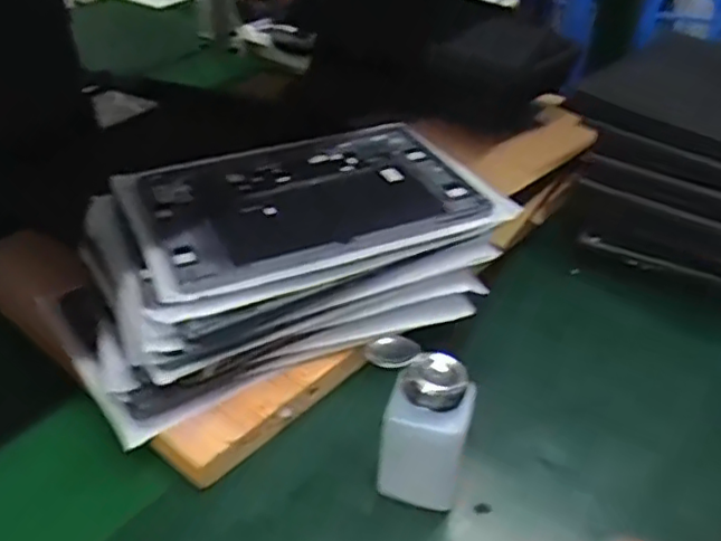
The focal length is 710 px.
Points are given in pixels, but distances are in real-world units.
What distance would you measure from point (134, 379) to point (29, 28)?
658 mm

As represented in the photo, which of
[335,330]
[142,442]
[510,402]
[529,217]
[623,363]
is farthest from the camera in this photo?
[510,402]

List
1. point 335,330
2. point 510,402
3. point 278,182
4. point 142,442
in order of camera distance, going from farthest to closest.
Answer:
point 510,402 → point 278,182 → point 335,330 → point 142,442

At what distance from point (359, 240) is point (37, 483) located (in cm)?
29.5

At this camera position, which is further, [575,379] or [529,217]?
[575,379]

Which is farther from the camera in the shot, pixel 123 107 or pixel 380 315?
pixel 123 107

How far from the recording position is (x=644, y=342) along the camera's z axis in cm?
89.7

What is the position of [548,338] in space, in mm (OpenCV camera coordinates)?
(244, 88, 921)

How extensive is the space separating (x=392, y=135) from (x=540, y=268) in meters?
0.25

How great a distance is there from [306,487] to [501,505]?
133 millimetres

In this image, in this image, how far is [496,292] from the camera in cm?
86.7

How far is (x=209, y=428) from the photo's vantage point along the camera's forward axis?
1.655ft

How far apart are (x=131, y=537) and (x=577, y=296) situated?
0.55 m

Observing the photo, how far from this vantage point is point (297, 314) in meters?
0.52

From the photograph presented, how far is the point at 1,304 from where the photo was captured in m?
0.62

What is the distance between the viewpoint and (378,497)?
1.611 feet

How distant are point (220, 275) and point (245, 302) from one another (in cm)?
2.7

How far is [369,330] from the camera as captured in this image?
21.88 inches

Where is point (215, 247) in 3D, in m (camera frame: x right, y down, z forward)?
(-0.109, -0.017, 0.532)

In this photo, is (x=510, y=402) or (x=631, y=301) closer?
(x=631, y=301)

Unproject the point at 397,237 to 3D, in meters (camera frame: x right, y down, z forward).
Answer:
(0.028, -0.025, 0.535)

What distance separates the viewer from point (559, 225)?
0.71 meters

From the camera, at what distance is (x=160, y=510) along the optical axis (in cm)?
51.7
